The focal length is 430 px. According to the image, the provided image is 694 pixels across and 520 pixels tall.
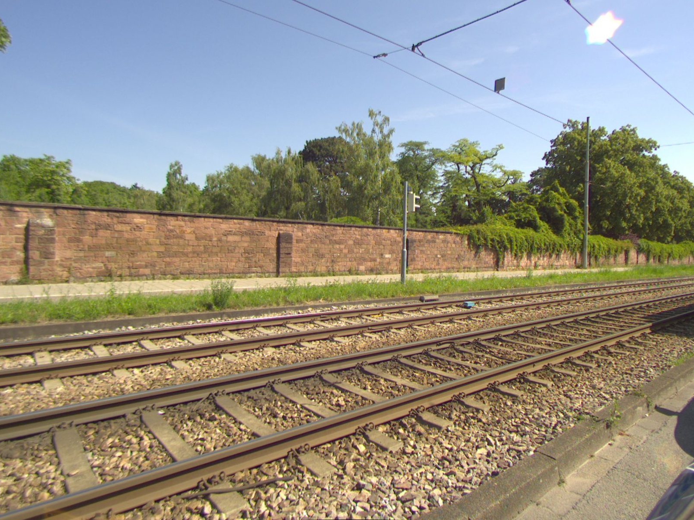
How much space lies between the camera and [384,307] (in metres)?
10.1

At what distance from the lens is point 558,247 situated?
30.3m

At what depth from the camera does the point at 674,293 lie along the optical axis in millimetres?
16916

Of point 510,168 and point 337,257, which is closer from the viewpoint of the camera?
point 337,257

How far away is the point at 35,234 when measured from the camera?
1128cm

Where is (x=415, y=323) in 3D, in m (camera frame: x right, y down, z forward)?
(1.35, 1.20, 8.50)

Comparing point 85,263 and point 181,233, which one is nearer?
point 85,263

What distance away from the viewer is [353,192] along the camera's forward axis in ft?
127

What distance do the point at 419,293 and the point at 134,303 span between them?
7.42 m

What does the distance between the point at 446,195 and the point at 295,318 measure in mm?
42222

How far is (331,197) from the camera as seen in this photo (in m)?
44.5

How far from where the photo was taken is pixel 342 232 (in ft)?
58.4

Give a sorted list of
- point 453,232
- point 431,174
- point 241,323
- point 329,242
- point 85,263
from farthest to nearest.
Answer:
point 431,174
point 453,232
point 329,242
point 85,263
point 241,323

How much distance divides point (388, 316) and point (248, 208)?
55758 millimetres

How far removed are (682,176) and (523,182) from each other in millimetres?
41570

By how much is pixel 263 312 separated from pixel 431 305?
453 centimetres

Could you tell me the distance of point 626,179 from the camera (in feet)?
146

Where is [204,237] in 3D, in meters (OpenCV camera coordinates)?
(-4.65, -0.72, 14.18)

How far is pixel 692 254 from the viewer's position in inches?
2568

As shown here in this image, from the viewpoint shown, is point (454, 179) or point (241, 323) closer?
point (241, 323)

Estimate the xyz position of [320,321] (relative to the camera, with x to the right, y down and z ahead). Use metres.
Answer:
(-0.52, 1.19, 8.62)

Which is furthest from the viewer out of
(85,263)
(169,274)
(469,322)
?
(169,274)

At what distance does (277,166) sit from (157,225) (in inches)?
1454
